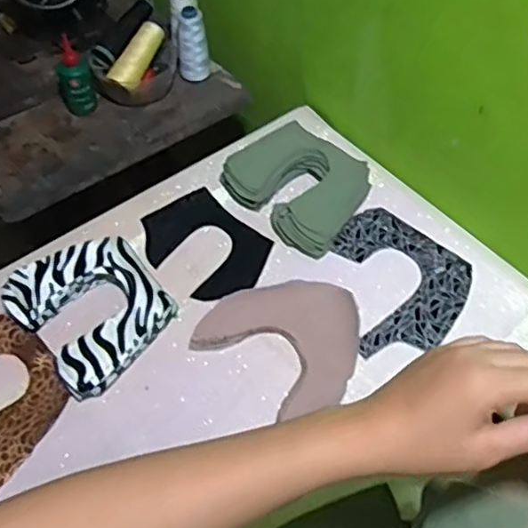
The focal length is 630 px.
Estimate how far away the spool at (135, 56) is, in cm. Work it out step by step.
Opposite edges: (159, 25), (118, 85)
True size ≈ 10.5 cm
Size in pixels = sqrt((159 - 118)^2 + (85 - 25)^2) = 73 px
Depth = focal length * true size / size in pixels = 630 * 10.5 / 73 = 90.6 cm
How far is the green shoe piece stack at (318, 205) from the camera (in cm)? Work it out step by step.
Opposite edges: (230, 155), (339, 234)
True size ≈ 16.9 cm
Size in pixels = sqrt((339 - 230)^2 + (234 - 155)^2) = 135 px
Depth = focal length * true size / size in pixels = 630 * 16.9 / 135 = 78.9 cm
